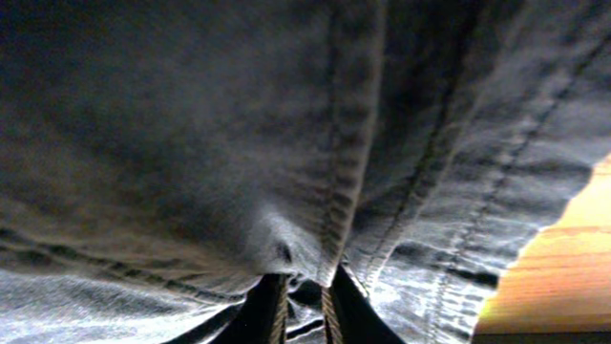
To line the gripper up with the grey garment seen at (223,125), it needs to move 13 mm left.
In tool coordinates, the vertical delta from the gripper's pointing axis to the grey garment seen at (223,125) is 56 mm up.
